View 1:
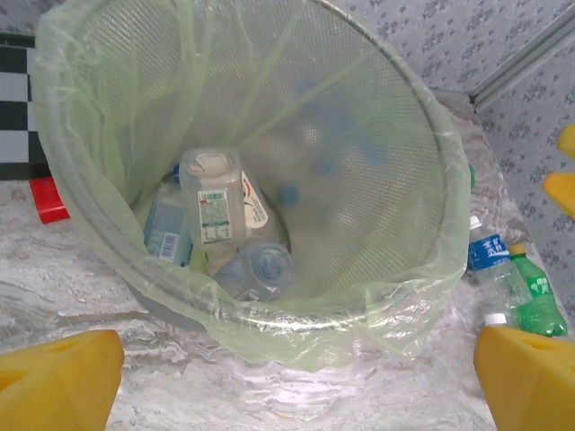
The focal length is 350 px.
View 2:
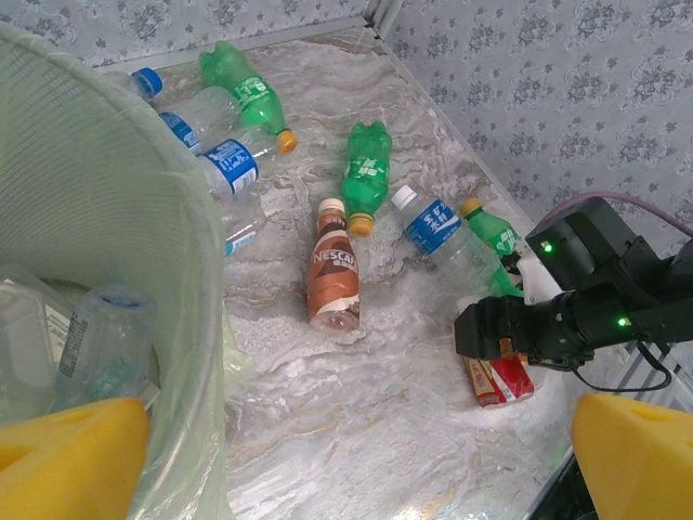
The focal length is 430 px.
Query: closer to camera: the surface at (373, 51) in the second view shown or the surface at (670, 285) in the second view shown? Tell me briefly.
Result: The surface at (670, 285) in the second view shown.
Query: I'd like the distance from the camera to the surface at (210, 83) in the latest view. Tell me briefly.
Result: Looks like 0.530 metres.
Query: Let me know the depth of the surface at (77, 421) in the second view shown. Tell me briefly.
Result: Looks like 0.079 metres.
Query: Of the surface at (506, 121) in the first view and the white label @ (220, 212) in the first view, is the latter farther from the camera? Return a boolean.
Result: false
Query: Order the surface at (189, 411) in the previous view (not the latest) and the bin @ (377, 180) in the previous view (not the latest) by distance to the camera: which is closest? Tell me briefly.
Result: The bin @ (377, 180) in the previous view (not the latest) is nearer.
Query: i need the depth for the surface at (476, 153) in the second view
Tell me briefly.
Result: The camera is 0.793 metres from the surface at (476, 153) in the second view.
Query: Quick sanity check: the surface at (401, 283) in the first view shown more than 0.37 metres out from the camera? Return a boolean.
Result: false
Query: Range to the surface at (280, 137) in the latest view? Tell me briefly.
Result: Depth: 0.520 metres.
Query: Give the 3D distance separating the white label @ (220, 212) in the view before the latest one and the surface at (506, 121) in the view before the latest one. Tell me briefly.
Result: Looks like 0.807 metres.
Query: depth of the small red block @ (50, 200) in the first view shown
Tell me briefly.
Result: Roughly 0.392 metres.
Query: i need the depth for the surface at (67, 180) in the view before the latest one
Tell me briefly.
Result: Roughly 0.157 metres from the viewpoint.
